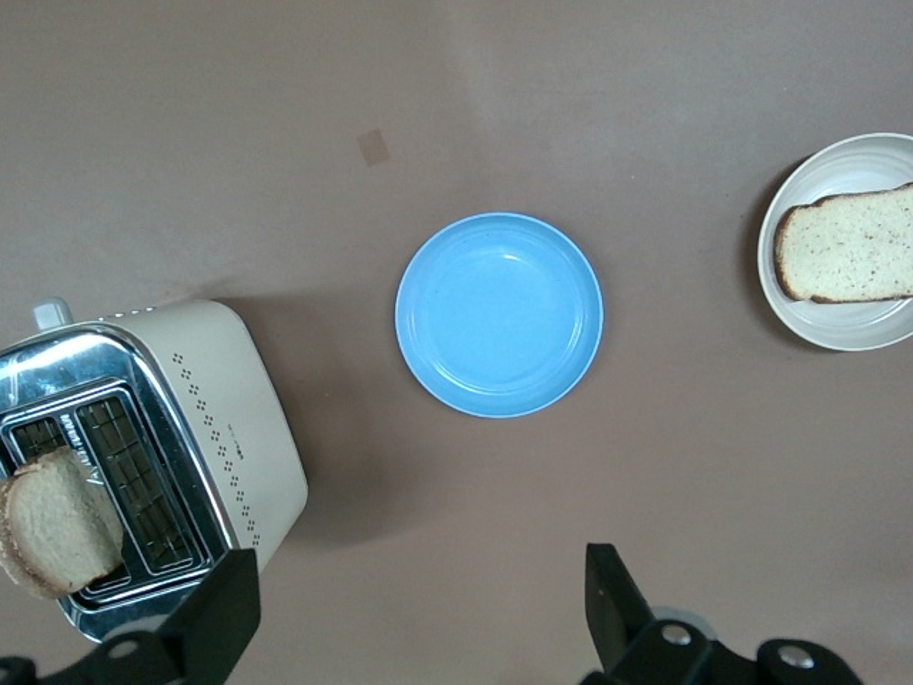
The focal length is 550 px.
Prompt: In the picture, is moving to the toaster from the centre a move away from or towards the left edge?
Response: towards

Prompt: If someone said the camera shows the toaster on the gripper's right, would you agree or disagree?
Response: disagree

